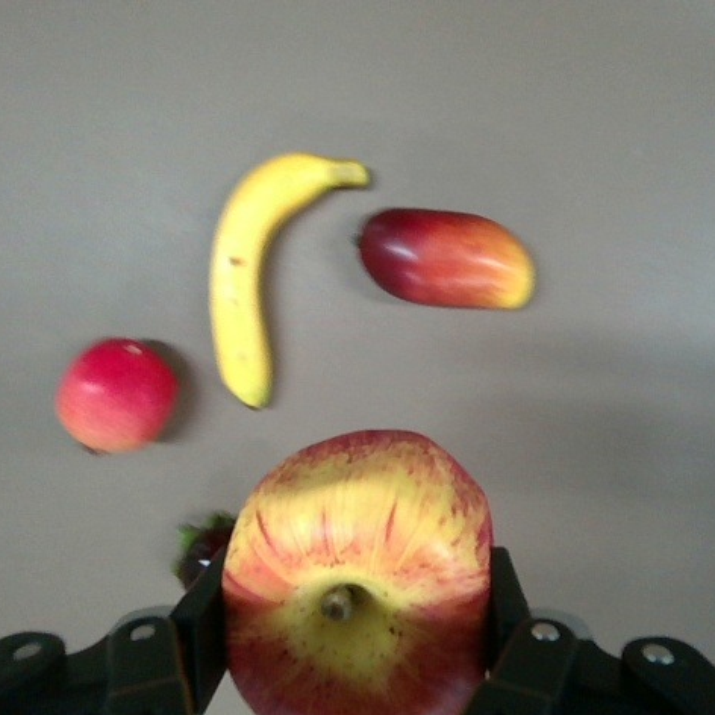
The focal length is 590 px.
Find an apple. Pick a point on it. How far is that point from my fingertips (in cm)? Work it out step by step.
Where the fingertips would meet: pixel (361, 592), depth ≈ 16.4 cm
Apple: pixel (355, 574), depth ≈ 12.5 cm
Ahead = object depth − fingertip depth = 12.5 − 16.4 = -3.9 cm
Right of the fingertips ≈ 0.1 cm
Down from the fingertips ≈ -1.8 cm
Total distance = √(ahead² + right² + down²) = √((-3.9)² + 0.1² + (-1.8)²) = 4.3 cm
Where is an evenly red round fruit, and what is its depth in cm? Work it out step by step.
Location: (118, 387)
Opposite edges: (75, 438), (158, 355)
Apparent span = √((158 − 75)² + (438 − 355)²) = 117 px
Real span ≈ 7.9 cm
Depth = focal length × real span ÷ apparent span = 590 × 7.9 ÷ 117 = 39.8 cm
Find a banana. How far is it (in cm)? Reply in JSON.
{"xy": [277, 188], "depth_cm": 40.3}
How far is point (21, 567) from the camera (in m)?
0.47
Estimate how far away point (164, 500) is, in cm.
46.5
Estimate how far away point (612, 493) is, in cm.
45.3
